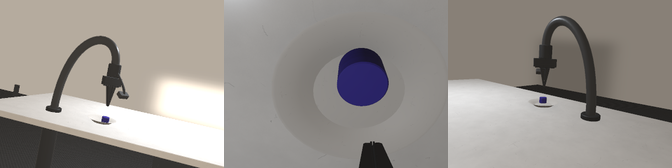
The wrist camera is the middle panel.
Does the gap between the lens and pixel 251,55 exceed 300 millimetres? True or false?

False.

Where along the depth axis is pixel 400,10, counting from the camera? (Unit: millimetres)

155 millimetres.

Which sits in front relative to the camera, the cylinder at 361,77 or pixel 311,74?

The cylinder at 361,77.

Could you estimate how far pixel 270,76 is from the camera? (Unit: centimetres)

19 centimetres.

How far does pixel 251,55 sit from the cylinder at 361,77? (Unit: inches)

4 inches.

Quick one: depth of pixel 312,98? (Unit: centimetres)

20 centimetres.

